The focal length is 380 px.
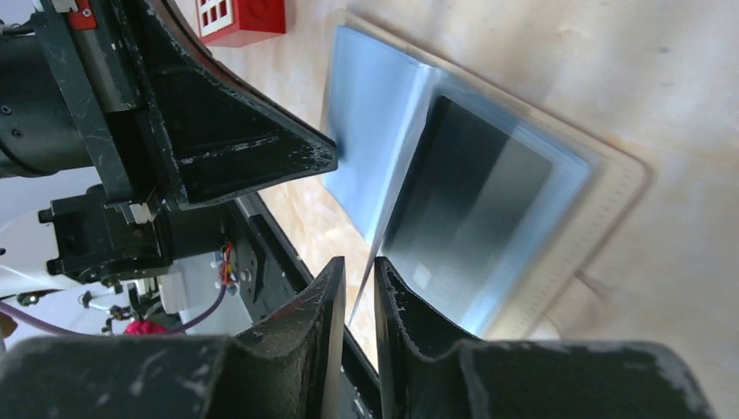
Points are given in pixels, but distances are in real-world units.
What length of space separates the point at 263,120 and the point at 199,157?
1.37 inches

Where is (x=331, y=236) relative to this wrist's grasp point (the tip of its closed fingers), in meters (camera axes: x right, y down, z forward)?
(-0.022, -0.005, 0.103)

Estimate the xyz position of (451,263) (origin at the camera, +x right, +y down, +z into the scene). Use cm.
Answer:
(3.5, 2.2, 16.0)

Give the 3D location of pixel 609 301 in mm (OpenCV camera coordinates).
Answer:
(75, 28, 117)

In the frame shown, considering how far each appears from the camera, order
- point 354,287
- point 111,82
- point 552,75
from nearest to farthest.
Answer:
point 552,75
point 111,82
point 354,287

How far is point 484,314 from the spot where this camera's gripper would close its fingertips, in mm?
53

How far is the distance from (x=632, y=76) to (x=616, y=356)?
0.325ft

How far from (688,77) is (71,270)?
1.329 ft

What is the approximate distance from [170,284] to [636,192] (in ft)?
2.665

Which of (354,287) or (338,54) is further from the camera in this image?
(354,287)

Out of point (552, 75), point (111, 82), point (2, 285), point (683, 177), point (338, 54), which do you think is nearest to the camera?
point (683, 177)

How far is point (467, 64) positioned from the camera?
143 millimetres

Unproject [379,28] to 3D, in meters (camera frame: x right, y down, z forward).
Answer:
(0.005, -0.087, 0.179)

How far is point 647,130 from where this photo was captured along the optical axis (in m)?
0.101

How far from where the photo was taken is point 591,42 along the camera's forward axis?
4.27 inches

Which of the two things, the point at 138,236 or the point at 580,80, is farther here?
the point at 138,236

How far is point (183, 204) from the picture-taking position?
0.579 ft

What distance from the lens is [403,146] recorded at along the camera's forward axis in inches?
6.64

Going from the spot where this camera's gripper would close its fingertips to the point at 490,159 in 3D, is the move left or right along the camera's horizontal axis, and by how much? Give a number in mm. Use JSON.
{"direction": "right", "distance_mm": 48}

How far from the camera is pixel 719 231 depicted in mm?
93

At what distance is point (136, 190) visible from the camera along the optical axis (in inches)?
6.09

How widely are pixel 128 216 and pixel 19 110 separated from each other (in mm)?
54

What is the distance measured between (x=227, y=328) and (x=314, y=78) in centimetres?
40.0

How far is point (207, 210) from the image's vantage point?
404 mm

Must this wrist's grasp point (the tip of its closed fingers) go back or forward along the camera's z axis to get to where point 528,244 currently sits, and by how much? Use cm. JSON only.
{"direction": "back", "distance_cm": 2.2}

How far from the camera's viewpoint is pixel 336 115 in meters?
0.210
